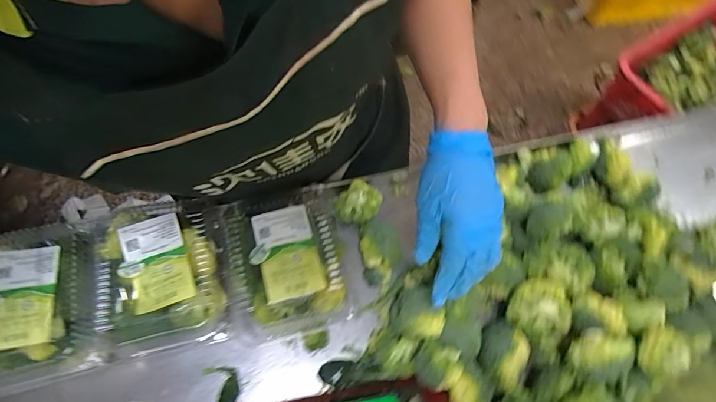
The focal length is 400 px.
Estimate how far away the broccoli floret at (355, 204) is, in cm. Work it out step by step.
Edge pixels: (374, 186), (341, 220)
True size ≈ 6.5 cm
Apparent size = √((374 - 341)² + (220 - 186)²) = 47 px
Depth = focal length · true size / apparent size = 400 · 6.5 / 47 = 55.3 cm
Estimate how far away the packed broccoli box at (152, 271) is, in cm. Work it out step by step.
Edge pixels: (154, 203), (154, 350)
True size ≈ 16.4 cm
Apparent size = 350 - 203 = 147 px
Depth = focal length · true size / apparent size = 400 · 16.4 / 147 = 44.6 cm
